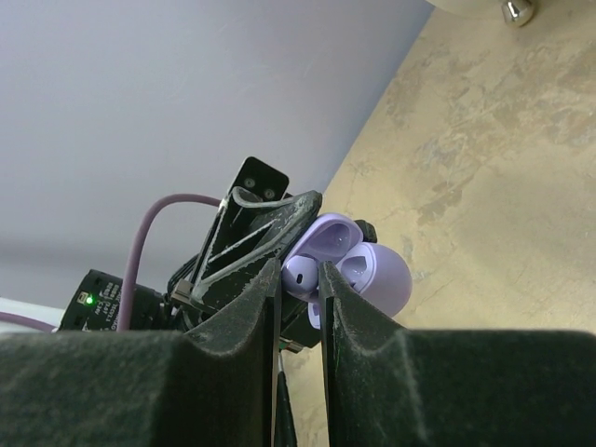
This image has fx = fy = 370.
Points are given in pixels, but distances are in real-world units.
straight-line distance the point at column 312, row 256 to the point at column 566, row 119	25.5 centimetres.
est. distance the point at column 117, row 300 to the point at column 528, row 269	28.5 centimetres.
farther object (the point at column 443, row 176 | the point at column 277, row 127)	The point at column 277, row 127.
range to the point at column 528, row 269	26.0 centimetres.
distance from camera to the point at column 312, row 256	15.6 centimetres.
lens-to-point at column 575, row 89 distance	28.4 centimetres.
